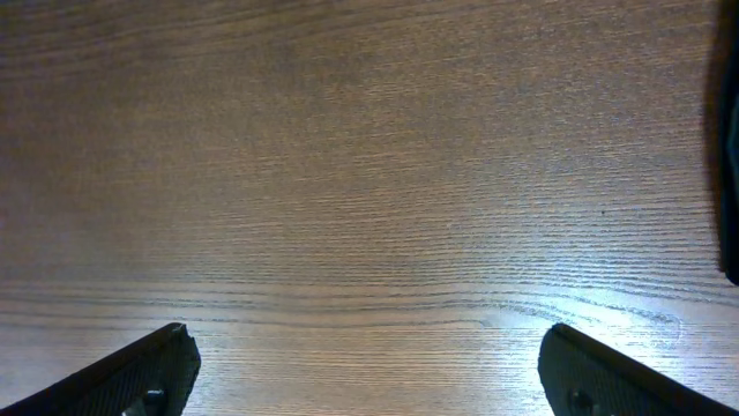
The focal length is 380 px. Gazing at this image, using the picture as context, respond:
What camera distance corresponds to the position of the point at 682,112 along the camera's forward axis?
0.180 m

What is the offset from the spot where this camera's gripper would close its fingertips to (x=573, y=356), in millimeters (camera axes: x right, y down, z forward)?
(46, -2, -13)

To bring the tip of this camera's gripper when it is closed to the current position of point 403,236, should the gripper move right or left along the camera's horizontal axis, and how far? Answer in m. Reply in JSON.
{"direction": "right", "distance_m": 0.022}

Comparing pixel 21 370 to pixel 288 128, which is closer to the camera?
pixel 288 128

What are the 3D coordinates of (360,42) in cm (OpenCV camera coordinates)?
(-0.3, -8.6, 19.5)

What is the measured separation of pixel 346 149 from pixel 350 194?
0.083 ft

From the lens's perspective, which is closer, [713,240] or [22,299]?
[713,240]

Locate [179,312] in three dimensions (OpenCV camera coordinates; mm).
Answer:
(-125, 71, 249)

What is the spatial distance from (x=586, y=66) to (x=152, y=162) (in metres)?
0.246

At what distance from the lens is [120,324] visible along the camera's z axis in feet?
0.849

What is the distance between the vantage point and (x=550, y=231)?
20.1 cm

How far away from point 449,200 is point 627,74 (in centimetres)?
10.4

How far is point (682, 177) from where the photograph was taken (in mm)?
186

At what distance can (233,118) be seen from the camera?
214 millimetres

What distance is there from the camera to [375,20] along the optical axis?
0.192 meters

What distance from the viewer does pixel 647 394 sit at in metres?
0.061

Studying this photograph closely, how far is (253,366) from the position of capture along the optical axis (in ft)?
0.819

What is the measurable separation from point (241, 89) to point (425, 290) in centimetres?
15.5

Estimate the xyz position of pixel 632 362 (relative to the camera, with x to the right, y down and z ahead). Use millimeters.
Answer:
(50, 29, 70)

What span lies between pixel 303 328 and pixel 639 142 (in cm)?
21.4

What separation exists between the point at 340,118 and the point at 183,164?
101mm

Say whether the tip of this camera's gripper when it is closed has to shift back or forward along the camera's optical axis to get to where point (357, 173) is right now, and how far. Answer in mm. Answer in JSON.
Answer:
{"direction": "forward", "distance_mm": 116}

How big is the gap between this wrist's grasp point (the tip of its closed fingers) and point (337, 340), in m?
0.150

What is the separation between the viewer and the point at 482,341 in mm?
221
